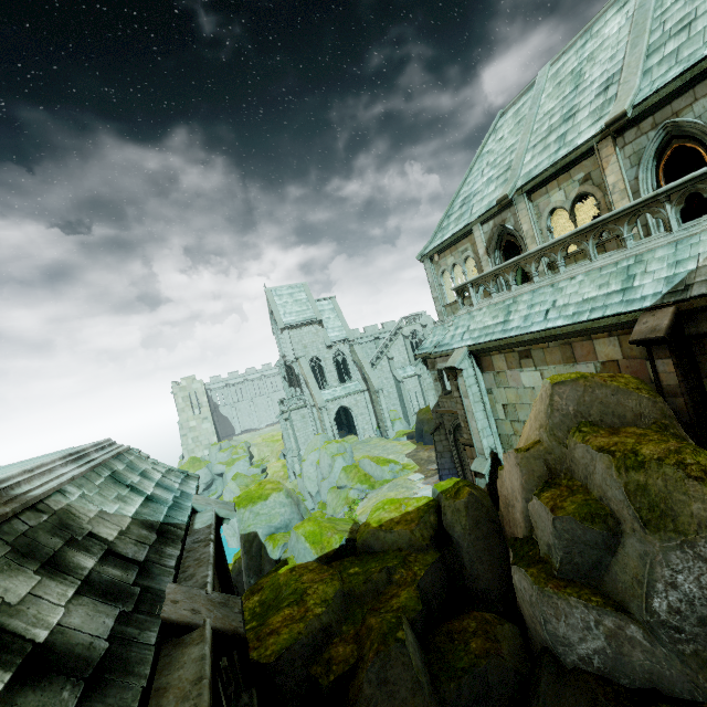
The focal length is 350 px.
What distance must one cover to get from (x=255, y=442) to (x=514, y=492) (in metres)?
60.5

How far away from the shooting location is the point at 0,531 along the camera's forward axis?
3055 millimetres

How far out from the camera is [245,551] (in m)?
13.0

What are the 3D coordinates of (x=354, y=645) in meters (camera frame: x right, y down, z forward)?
(0.01, 6.23, 7.53)

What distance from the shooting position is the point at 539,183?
1341cm

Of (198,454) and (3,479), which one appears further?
(198,454)

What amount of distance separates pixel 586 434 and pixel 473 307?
8.21m

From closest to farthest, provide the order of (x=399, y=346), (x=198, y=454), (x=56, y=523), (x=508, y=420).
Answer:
(x=56, y=523) → (x=508, y=420) → (x=399, y=346) → (x=198, y=454)

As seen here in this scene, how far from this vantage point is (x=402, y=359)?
48250mm

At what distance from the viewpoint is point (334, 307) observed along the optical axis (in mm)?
46656

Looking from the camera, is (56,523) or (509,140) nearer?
(56,523)

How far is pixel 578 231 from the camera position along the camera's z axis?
1027 centimetres

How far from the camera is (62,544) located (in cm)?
347

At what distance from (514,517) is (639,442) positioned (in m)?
4.00

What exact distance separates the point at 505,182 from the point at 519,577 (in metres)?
15.1

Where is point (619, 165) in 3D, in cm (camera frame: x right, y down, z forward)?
(818, -580, 1089)

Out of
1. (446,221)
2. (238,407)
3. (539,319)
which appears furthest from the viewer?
(238,407)

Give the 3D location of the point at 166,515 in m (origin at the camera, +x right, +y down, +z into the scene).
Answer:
(-3.01, 2.61, 5.69)

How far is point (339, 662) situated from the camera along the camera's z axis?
7.24 m

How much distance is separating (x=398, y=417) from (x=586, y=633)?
119 ft

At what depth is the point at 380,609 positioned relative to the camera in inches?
328

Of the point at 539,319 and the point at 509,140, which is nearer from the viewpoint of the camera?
the point at 539,319

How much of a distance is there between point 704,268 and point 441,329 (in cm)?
1308
